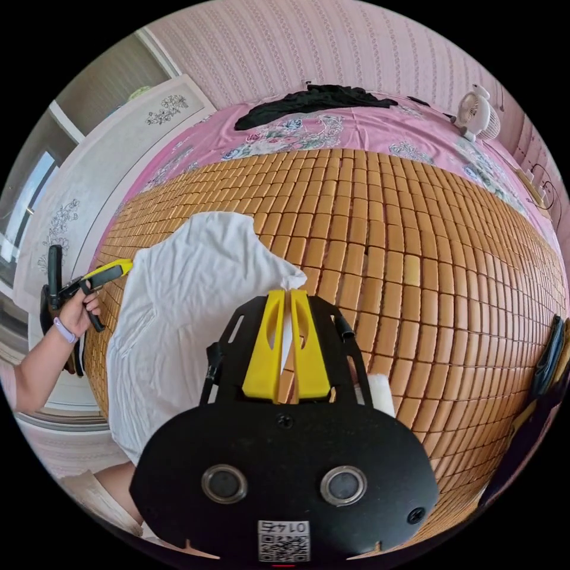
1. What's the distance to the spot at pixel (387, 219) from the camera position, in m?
0.20 metres.
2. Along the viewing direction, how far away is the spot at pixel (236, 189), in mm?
313 millimetres.
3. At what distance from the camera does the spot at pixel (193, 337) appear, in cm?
22 centimetres.
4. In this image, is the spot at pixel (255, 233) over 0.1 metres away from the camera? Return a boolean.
True
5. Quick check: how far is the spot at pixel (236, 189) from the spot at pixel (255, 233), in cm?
15 centimetres.
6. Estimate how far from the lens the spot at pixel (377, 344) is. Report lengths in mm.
163 millimetres.
